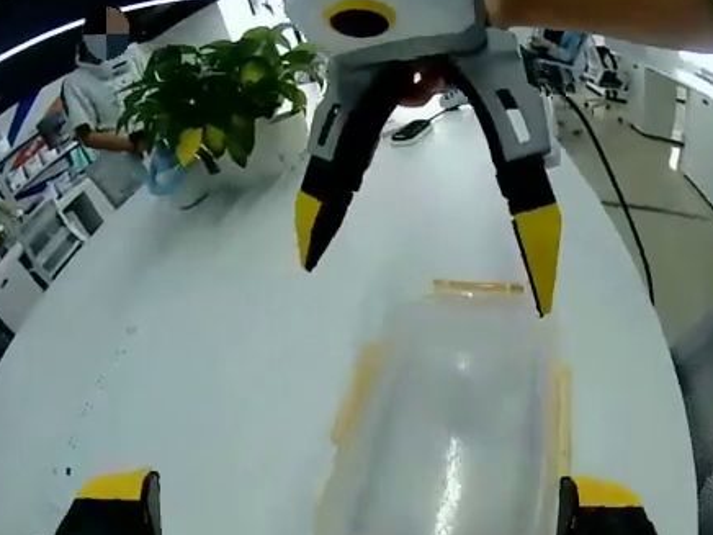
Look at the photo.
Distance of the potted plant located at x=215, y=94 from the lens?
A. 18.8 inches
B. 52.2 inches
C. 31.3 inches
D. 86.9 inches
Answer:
A
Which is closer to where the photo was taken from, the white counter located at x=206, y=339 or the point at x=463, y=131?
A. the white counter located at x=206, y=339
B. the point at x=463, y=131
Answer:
A
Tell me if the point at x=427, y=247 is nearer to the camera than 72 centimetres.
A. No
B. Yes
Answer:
B
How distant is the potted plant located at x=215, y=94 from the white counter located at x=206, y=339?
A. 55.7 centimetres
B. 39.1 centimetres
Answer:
B
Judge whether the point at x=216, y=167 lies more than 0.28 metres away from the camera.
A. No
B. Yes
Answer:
B
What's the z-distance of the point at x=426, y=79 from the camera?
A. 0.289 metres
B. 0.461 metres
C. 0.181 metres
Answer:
C
